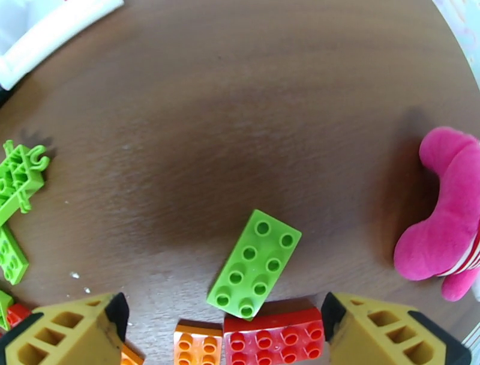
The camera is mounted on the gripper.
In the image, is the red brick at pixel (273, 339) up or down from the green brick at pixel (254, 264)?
down

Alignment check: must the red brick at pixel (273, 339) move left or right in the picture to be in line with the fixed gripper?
left

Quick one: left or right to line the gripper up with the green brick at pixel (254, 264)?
right

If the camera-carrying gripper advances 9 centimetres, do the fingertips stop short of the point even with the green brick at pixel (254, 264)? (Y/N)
N

